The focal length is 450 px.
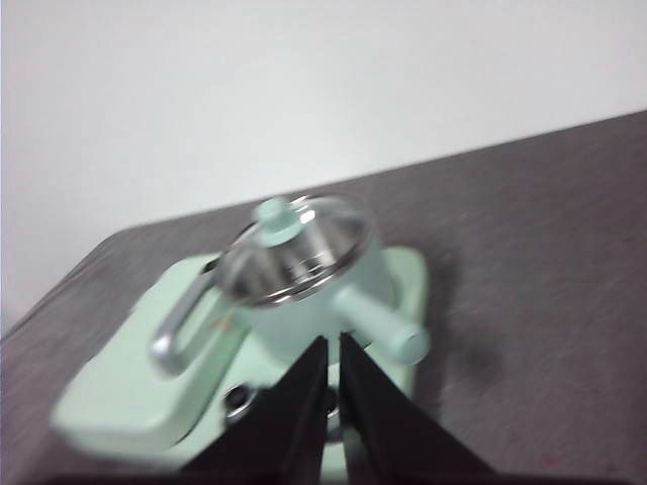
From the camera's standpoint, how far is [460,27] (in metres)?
0.65

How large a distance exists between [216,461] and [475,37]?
703mm

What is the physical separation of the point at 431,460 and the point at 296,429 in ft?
0.07

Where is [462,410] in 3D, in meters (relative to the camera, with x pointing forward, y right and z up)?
(0.384, 0.110, -0.143)

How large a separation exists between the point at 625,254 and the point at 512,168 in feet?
0.78

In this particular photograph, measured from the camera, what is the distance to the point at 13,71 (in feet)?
2.90

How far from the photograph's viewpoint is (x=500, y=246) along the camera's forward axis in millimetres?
529

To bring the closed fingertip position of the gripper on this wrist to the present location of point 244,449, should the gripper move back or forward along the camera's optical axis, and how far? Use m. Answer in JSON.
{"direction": "back", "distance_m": 0.051}

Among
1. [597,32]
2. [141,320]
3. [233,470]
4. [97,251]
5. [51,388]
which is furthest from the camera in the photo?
[97,251]

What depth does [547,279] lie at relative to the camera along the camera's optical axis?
463 millimetres

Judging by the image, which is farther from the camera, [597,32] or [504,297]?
[597,32]

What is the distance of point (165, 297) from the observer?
554 mm

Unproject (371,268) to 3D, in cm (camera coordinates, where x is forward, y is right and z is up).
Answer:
(39.1, 3.4, -2.3)

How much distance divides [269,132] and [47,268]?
0.83m

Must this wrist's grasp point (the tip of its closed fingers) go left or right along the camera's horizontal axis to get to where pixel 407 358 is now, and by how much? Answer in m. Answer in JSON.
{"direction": "right", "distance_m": 0.051}

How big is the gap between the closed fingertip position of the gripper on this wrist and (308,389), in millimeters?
32

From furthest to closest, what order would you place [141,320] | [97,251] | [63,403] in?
1. [97,251]
2. [141,320]
3. [63,403]

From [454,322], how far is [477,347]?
4.0cm

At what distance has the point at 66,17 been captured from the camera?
2.614 ft

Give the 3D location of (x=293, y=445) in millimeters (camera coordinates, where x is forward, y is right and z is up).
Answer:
(74, -6, -33)

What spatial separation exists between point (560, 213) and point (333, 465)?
15.32 inches

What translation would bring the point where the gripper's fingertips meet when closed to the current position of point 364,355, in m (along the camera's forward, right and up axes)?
(-0.014, 0.007, 0.002)

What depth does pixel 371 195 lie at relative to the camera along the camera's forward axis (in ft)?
2.47

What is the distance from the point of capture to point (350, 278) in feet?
1.22

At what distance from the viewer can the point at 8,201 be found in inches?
44.03

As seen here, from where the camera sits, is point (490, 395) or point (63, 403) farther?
point (63, 403)

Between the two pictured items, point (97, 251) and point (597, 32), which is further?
point (97, 251)
